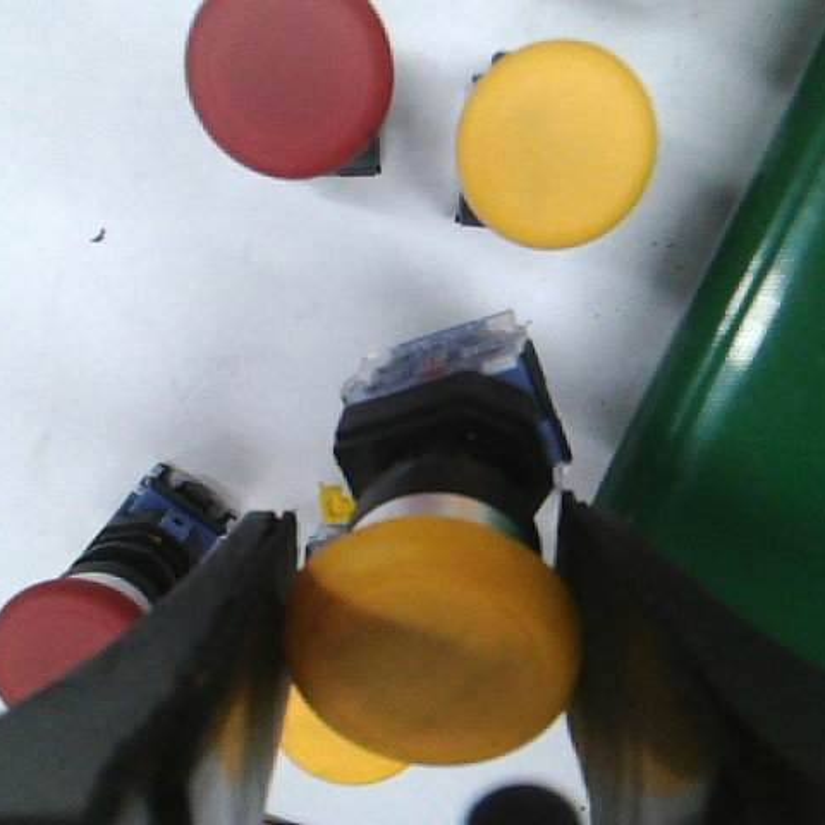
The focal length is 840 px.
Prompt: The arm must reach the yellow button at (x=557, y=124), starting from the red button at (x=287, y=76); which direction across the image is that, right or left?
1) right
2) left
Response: 1

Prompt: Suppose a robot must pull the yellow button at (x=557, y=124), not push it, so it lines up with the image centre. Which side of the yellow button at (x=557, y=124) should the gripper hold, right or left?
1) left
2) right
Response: 1

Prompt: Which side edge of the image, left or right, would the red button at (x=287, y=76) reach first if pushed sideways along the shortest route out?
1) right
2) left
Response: 2

